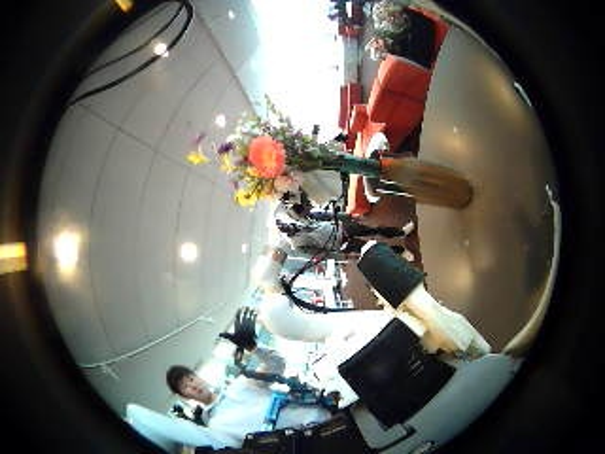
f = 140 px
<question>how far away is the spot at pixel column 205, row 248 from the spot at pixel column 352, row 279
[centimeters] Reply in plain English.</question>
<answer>Roughly 331 cm in a straight line.</answer>
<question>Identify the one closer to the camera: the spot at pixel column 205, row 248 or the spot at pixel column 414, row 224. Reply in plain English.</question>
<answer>Pretty sure it's the spot at pixel column 414, row 224.</answer>
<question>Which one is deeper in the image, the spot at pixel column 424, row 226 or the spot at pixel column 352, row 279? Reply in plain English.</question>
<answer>Looks like the spot at pixel column 352, row 279.</answer>
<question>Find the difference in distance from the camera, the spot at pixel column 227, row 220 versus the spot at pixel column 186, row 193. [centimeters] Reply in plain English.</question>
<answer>The gap is 103 cm.</answer>
